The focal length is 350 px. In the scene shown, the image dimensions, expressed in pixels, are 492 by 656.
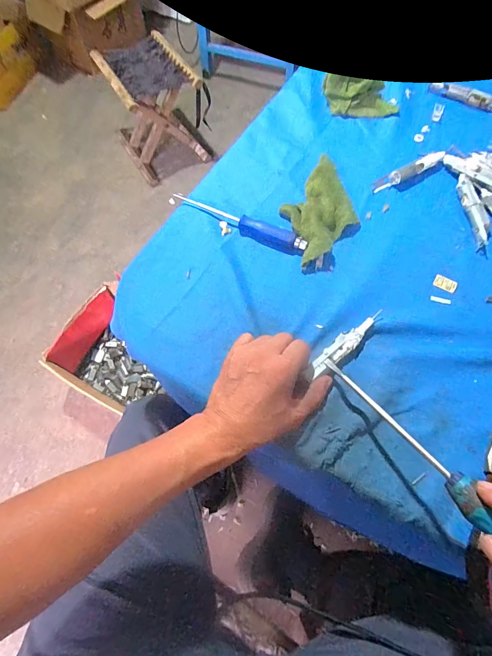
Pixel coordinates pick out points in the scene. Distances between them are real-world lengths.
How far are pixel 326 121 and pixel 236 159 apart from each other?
0.165 meters

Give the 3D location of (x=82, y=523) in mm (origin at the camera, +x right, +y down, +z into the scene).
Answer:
(-120, 143, 255)

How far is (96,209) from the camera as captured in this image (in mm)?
1265

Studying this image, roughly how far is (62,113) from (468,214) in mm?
1715

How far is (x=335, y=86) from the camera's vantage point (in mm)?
541

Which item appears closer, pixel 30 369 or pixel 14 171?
pixel 30 369

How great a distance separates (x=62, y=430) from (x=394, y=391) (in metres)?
0.913

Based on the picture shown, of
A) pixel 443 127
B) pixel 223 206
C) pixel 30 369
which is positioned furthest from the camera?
pixel 30 369

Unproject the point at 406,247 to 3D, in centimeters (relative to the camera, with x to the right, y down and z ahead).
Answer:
(20.6, -10.3, 44.6)

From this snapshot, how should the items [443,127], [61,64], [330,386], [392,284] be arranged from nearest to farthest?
[330,386]
[392,284]
[443,127]
[61,64]

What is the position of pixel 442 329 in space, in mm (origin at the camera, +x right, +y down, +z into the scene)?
(224, 1, 397)

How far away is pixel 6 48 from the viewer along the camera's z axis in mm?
1444

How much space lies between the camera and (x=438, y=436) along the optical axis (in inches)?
13.68

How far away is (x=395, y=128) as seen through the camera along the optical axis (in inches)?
21.18

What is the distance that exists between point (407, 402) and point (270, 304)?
180 mm

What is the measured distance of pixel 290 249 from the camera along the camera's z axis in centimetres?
43.5

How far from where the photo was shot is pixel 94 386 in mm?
972

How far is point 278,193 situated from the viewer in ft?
1.585

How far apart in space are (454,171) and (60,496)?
59.5 centimetres

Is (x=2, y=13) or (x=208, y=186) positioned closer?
(x=208, y=186)

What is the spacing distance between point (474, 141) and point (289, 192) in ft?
0.966

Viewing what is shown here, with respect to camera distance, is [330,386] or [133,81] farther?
[133,81]

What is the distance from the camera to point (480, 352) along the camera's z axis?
1.262ft
